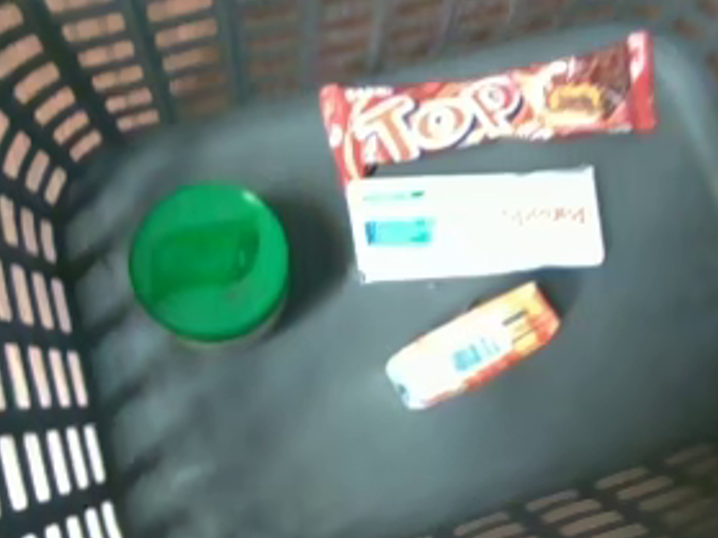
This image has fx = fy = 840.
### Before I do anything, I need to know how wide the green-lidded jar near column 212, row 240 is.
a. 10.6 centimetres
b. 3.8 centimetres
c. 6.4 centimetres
c

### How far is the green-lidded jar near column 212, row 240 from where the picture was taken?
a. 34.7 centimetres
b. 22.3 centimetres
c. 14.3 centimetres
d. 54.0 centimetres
a

